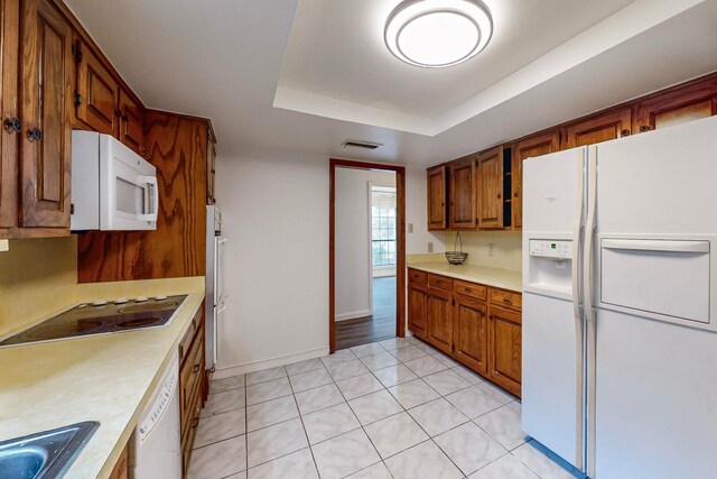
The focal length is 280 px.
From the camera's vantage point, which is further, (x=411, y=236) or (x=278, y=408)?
(x=411, y=236)

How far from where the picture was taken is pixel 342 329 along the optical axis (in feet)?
12.4

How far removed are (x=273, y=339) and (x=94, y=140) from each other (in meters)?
2.16

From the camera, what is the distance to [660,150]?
1189 millimetres

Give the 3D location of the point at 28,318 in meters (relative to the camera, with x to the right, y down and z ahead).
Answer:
(-1.55, 0.37, 1.32)

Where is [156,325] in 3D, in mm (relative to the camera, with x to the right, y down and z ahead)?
(-937, 400, 1306)

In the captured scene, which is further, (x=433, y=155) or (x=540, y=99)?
(x=433, y=155)

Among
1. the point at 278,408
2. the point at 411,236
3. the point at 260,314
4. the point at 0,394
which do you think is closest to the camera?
the point at 0,394

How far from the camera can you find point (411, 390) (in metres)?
2.30

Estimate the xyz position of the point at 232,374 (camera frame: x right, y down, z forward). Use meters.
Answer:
(-1.15, 1.23, 2.58)

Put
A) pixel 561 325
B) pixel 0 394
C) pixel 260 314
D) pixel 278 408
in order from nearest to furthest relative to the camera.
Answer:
1. pixel 0 394
2. pixel 561 325
3. pixel 278 408
4. pixel 260 314

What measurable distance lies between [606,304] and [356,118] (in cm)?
185

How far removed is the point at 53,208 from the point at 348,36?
1414mm

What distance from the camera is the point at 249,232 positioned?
266cm

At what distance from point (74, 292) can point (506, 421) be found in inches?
114

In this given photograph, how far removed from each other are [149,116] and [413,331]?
3.18 m

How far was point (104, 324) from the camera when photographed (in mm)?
1327

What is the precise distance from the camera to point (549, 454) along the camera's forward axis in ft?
5.40

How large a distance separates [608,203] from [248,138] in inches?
98.4

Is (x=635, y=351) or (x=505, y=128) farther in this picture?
(x=505, y=128)

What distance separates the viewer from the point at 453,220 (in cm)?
316

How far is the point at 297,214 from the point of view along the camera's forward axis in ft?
9.37

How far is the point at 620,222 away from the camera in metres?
1.30
